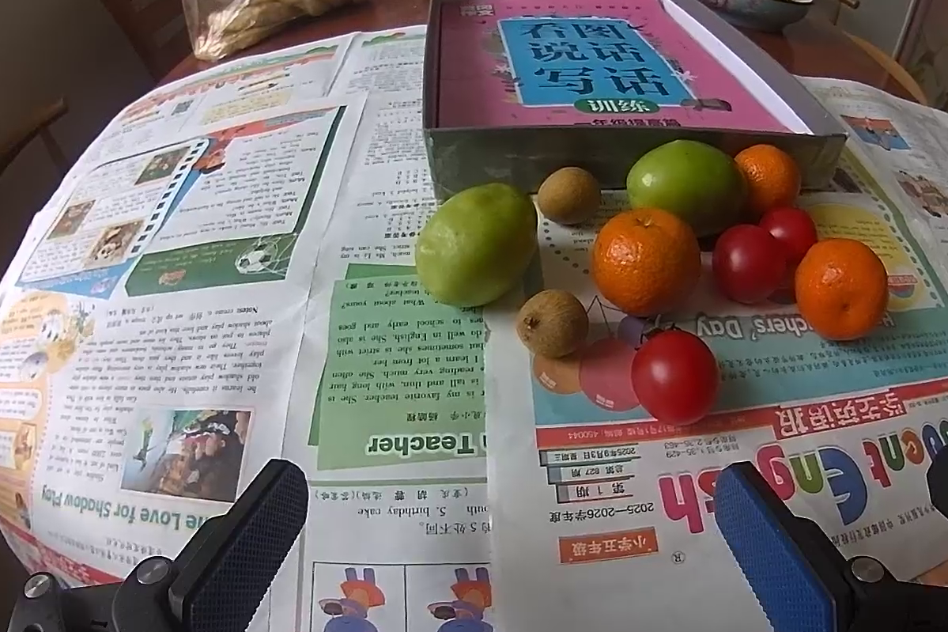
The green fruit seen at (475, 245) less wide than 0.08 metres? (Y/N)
Y

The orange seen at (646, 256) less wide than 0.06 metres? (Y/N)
Y

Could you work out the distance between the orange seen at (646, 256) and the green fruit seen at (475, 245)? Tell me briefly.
0.058 metres or so.

